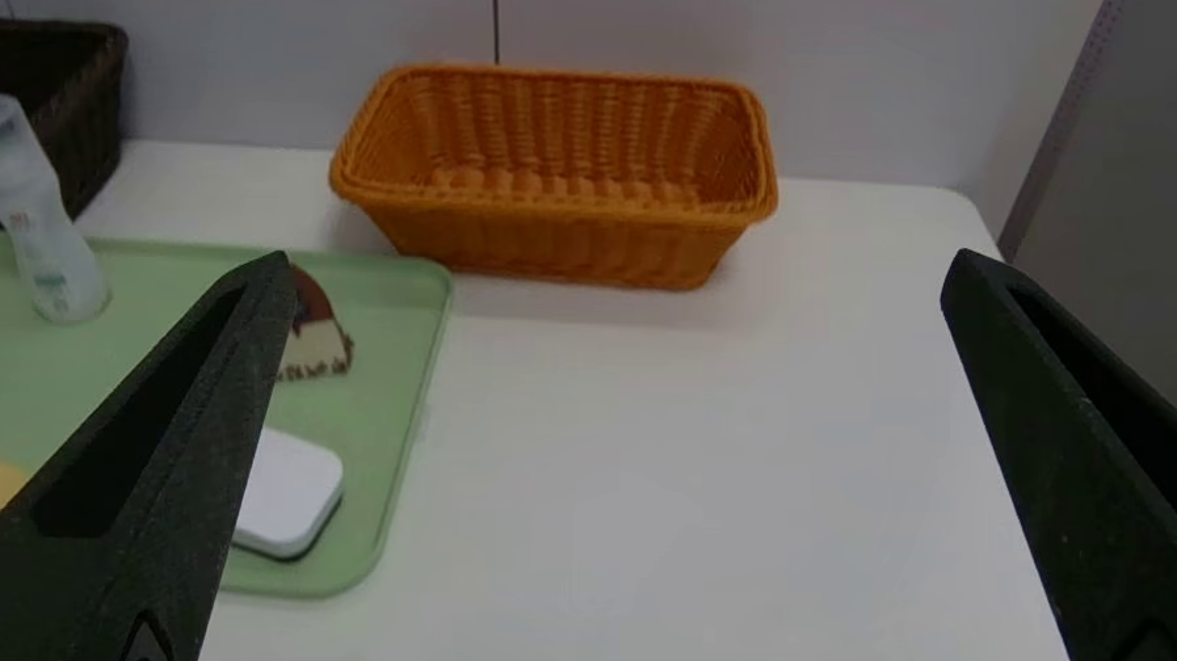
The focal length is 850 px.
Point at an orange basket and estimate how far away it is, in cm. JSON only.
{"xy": [526, 173], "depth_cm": 69.3}
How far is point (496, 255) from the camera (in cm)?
59.1
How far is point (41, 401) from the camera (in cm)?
51.0
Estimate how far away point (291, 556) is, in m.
0.43
